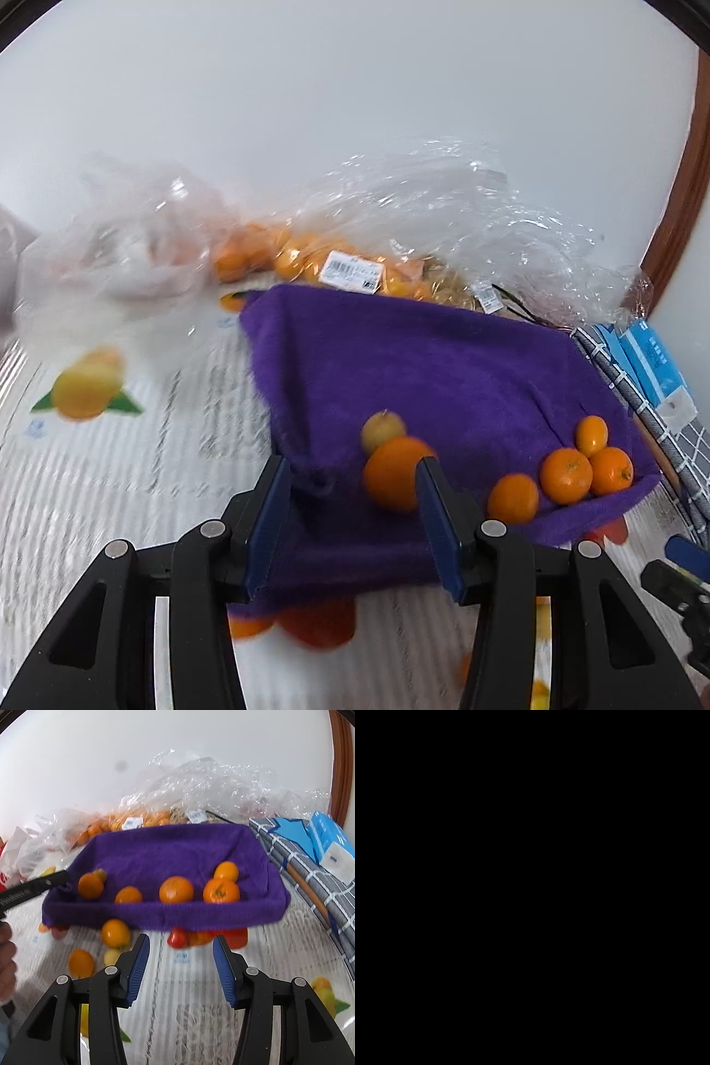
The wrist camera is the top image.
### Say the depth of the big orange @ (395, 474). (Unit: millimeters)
Approximately 149 millimeters.

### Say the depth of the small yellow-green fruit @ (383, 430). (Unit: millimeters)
Approximately 181 millimeters.

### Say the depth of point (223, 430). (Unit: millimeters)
Approximately 185 millimeters.

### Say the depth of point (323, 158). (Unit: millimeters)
Approximately 342 millimeters.

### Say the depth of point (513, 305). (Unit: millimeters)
Approximately 364 millimeters.

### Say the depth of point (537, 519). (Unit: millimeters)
Approximately 144 millimeters.

